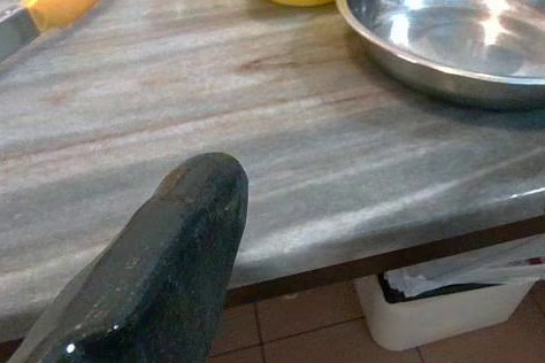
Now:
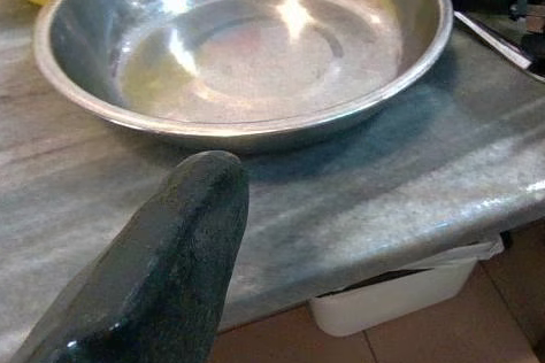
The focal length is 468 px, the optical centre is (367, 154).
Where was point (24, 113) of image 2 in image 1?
[313, 73]
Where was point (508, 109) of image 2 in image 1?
out of view
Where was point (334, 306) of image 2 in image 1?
[399, 315]
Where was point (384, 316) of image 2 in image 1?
[439, 334]
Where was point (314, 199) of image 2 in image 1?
out of view
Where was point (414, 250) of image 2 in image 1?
out of view
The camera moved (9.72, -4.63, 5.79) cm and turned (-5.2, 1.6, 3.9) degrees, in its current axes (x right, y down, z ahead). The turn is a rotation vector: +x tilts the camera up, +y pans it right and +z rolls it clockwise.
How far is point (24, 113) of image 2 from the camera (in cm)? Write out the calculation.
Same point in image 1: (313, 73)
Lens distortion: small
Without the rotation = (313, 73) rotated by (5.2, -1.6, -3.9) degrees = (292, 33)
Disparity in x = 292 - 24 = 268 px
Pixels from centre = 292 - 367 = -75 px
Depth = (focal length × move right - pixels from centre × move ahead) / disparity = (468 × 9.72 - (-75) × 5.79) / 268 = (4548.96 - (-434.25)) / 268 = 4983.21 / 268 = 18.6 cm
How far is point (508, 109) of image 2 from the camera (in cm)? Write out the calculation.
Same point in image 1: out of view, so can't triangulate
Estimated depth ≈ 19.2 cm
